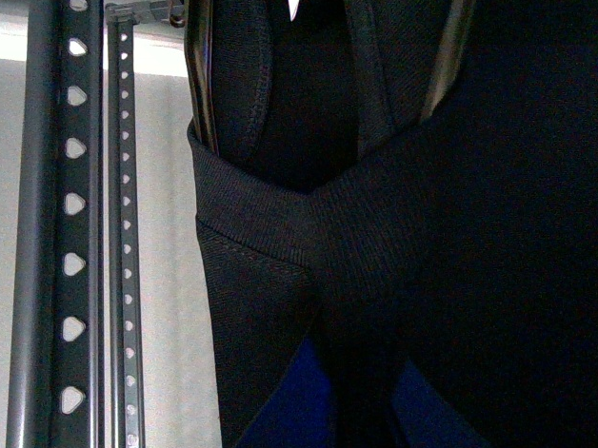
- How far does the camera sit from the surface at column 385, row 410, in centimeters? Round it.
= 7
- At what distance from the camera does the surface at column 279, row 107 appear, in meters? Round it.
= 0.13
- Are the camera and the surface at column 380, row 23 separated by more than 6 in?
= no
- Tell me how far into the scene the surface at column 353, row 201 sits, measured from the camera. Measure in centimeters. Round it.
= 7
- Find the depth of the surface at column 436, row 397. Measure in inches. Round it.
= 3
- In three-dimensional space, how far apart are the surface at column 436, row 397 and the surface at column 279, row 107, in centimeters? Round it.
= 10
